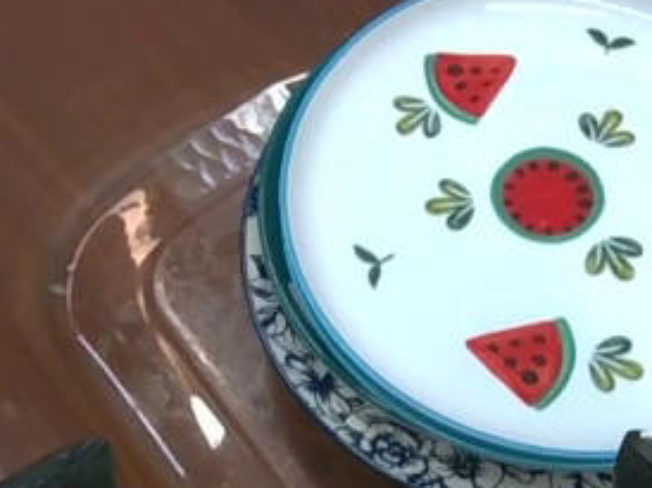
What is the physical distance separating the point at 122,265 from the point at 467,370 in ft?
0.575

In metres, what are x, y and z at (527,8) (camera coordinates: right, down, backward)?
(0.081, -0.094, -0.386)

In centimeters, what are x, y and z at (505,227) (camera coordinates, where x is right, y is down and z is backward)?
(6.5, -0.6, -34.0)

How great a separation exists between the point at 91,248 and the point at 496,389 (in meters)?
0.201

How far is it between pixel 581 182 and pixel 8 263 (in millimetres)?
247

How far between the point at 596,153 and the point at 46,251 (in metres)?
0.238

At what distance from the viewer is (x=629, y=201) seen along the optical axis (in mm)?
342

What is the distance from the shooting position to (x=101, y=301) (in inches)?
16.08

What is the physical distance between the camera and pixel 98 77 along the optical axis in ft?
1.518

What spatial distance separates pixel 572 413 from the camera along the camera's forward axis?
11.82 inches

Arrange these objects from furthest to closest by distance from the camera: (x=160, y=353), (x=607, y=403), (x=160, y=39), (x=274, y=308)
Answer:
(x=160, y=39)
(x=160, y=353)
(x=274, y=308)
(x=607, y=403)

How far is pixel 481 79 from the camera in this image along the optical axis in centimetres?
37.4

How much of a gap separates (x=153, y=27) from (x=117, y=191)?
0.092m

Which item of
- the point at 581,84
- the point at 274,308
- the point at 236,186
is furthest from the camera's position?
the point at 236,186

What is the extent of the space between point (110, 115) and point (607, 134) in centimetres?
22.9

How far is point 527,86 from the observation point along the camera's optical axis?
0.371 meters

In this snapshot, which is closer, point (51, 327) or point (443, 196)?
point (443, 196)

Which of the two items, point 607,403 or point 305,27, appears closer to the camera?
point 607,403

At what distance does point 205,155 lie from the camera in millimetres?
440

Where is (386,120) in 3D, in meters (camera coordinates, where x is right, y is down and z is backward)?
(0.024, -0.047, -0.366)

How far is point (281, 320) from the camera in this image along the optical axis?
0.341m

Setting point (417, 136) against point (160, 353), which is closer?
point (417, 136)

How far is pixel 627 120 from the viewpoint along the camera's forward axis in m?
0.360
